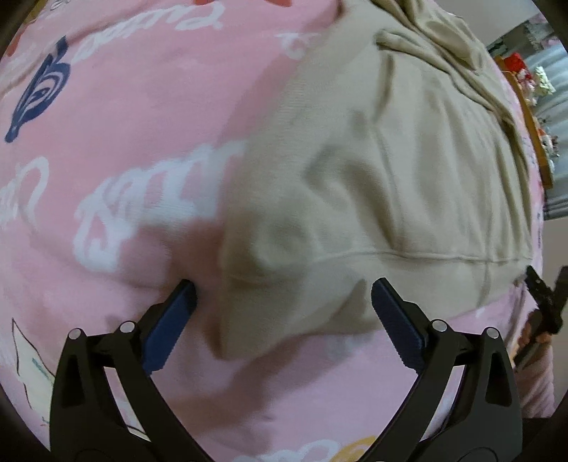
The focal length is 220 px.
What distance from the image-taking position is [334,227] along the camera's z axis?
0.115 m

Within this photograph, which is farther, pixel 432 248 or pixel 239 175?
pixel 432 248

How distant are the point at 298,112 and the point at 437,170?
0.427ft

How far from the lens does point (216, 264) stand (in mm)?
108

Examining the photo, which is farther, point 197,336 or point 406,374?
point 406,374

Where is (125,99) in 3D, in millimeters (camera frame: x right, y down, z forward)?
(-109, -84, 102)

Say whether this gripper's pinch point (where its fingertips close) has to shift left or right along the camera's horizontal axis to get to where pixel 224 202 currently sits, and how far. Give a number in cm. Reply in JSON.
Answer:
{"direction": "left", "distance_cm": 3.0}

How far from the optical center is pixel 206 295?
10.6 centimetres

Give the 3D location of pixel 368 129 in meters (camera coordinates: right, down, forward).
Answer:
(0.057, -0.063, 0.131)

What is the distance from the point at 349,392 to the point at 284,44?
0.901ft

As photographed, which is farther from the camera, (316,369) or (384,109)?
(384,109)

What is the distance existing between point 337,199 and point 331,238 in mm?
23

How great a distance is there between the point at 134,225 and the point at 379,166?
0.492 ft

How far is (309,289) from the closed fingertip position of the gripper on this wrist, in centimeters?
2.3

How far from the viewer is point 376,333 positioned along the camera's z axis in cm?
12.7

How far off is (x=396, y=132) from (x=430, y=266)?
105 mm

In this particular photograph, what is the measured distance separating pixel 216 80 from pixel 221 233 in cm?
10.0

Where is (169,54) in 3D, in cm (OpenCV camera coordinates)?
(-8.6, -12.6, 11.1)

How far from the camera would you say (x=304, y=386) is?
0.112 m

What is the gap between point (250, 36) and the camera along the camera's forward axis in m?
0.129

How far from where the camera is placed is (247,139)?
11.7cm

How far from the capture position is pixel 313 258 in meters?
0.112

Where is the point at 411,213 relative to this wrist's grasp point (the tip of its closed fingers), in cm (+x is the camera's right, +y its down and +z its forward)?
(8.8, -4.1, 0.2)

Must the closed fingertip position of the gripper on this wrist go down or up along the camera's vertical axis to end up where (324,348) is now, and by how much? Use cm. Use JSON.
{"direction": "down", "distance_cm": 4.4}

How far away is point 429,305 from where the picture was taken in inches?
5.41
